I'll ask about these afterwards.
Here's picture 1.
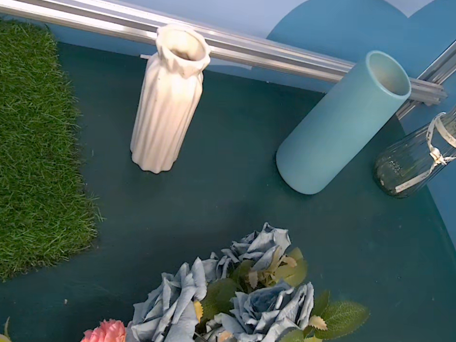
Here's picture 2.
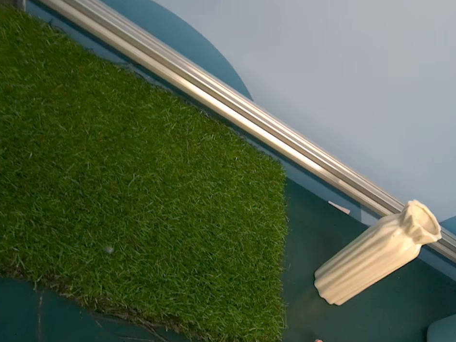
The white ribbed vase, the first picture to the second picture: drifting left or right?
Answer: right
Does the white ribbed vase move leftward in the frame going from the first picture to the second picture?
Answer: no
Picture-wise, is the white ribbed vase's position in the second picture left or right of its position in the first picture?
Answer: right
